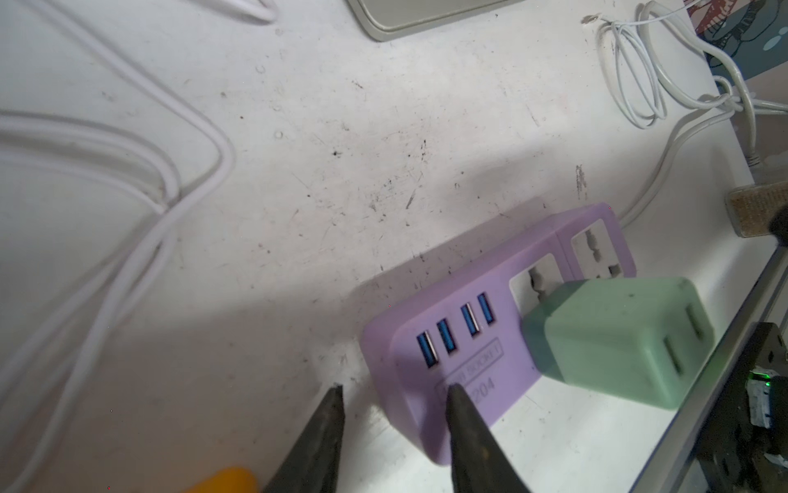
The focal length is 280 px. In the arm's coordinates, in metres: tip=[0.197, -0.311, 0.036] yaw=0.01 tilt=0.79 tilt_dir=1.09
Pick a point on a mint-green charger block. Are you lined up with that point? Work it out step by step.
Mint-green charger block: pixel (619, 337)
Spot straight below the gripper: (390, 396)
Error right in the image ≈ 0.059 m
Error up in the image ≈ 0.019 m
Image right, in the arm's axes = (cos(yaw), sin(yaw)) = (cos(0.01), sin(0.01)) = (1.000, 0.010)
Image up, in the arm's axes = (-sin(yaw), cos(yaw)) = (-0.010, 1.000)
Move = error right * image right + error up * image up = 0.059 * (1.000, 0.010) + 0.019 * (-0.010, 1.000) = (0.059, 0.020) m
New position = tip + move = (0.197, -0.311) + (0.059, 0.020) = (0.256, -0.291) m
Distance to move = sqrt(0.059^2 + 0.020^2) = 0.062 m
Lined up (within 0.02 m)? 0.062 >= 0.02, so no
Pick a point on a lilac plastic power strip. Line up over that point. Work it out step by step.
Lilac plastic power strip: pixel (444, 339)
Spot straight below the gripper: (390, 396)
Error right in the image ≈ 0.021 m
Error up in the image ≈ 0.018 m
Image right, in the arm's axes = (cos(yaw), sin(yaw)) = (cos(0.01), sin(0.01)) = (1.000, 0.010)
Image up, in the arm's axes = (-sin(yaw), cos(yaw)) = (-0.010, 1.000)
Move = error right * image right + error up * image up = 0.021 * (1.000, 0.010) + 0.018 * (-0.010, 1.000) = (0.021, 0.018) m
New position = tip + move = (0.197, -0.311) + (0.021, 0.018) = (0.218, -0.293) m
Distance to move = sqrt(0.021^2 + 0.018^2) = 0.028 m
Lined up before the move (within 0.02 m)? 0.028 >= 0.02, so no
